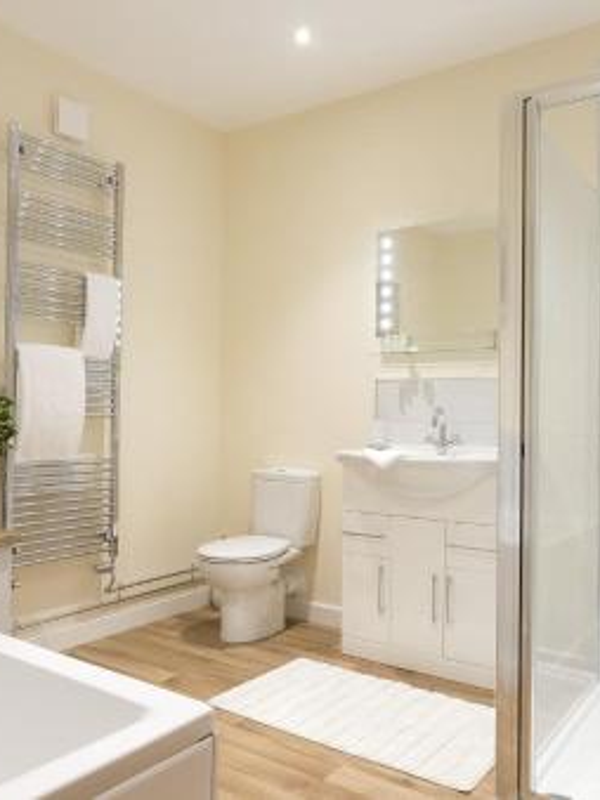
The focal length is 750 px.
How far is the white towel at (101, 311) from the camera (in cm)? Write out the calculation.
Edges: (103, 273), (98, 359)
True size ≈ 37.8 cm
Size in the image = √((103 - 98)² + (359 - 273)²) = 86 px
Depth = focal length · true size / size in the image = 750 · 37.8 / 86 = 329.7 cm
